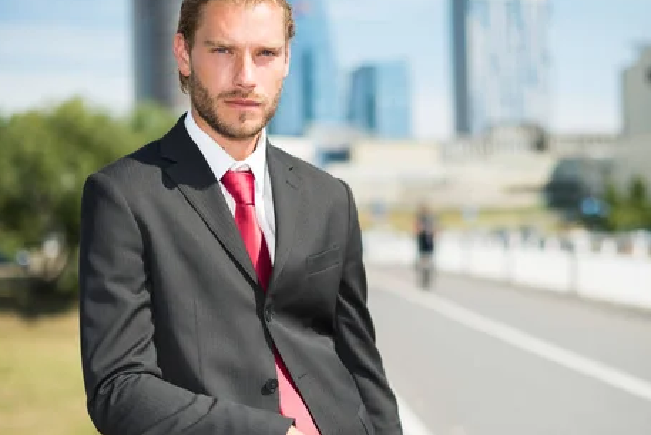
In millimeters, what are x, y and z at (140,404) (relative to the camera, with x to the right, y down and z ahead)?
(-353, 357, 1502)

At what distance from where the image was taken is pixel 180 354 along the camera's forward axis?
163 cm

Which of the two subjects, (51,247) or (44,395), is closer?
(44,395)

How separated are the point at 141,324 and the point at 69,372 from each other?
32.9 m

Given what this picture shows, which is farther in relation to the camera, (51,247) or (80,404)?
(51,247)

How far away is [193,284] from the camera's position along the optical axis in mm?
1637

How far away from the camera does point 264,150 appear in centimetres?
183

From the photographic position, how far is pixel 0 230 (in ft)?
133

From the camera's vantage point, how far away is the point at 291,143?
8.04 m

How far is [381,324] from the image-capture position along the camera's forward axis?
14.5 m

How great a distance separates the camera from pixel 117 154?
42475 mm

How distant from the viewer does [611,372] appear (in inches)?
353

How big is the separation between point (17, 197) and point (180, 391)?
41966 mm

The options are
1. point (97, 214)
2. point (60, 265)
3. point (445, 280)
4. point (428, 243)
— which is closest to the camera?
point (97, 214)

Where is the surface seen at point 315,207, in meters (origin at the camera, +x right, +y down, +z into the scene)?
(-0.02, -0.02, 1.85)

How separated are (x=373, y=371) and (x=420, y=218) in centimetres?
1941

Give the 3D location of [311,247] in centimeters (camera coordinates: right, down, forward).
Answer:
(-3, 7, 177)

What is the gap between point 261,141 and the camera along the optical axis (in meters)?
1.82

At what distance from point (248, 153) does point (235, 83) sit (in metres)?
0.17

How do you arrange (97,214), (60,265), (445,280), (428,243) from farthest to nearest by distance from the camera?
(60,265)
(445,280)
(428,243)
(97,214)

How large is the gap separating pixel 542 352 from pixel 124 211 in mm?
9821

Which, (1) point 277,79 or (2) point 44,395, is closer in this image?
(1) point 277,79

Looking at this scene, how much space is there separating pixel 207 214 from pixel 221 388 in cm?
36
